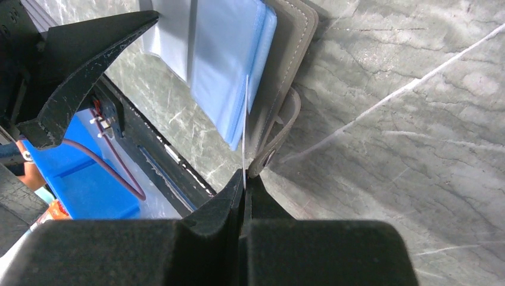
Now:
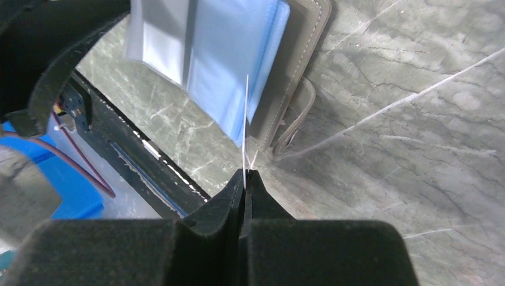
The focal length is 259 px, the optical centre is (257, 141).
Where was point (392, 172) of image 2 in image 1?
[400, 174]
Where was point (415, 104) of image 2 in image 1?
[418, 92]
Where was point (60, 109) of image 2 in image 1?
[101, 118]
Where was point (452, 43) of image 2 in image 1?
[455, 14]
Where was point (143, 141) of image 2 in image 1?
[165, 146]
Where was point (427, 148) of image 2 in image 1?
[437, 144]
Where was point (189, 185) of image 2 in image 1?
[205, 189]
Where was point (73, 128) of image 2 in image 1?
[112, 136]
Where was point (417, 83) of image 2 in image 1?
[418, 66]
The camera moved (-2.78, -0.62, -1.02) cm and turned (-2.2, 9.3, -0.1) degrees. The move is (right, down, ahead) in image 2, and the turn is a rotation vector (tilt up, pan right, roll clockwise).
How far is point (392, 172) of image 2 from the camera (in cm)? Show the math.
In image 1: (400, 174)
Lens distortion: small
Corrected for the turn = (400, 174) rotated by (2.2, -9.3, 0.1) degrees = (349, 162)
Shift in x = 349 - 392 = -43 px
Pixels from centre = 349 - 257 = 92 px
Depth = (focal length · move right - pixels from centre · move ahead) / shift = (259 · (-2.78) - 92 · (-1.02)) / (-43) = (-720.02 - (-93.84)) / (-43) = -626.18 / (-43) = 14.6 cm
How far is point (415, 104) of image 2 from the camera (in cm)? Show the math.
In image 1: (418, 92)
Lens distortion: small
Corrected for the turn = (418, 92) rotated by (2.2, -9.3, 0.1) degrees = (366, 86)
Shift in x = 366 - 415 = -49 px
Pixels from centre = 366 - 257 = 109 px
Depth = (focal length · move right - pixels from centre · move ahead) / shift = (259 · (-2.78) - 109 · (-1.02)) / (-49) = (-720.02 - (-111.18)) / (-49) = -608.84 / (-49) = 12.4 cm
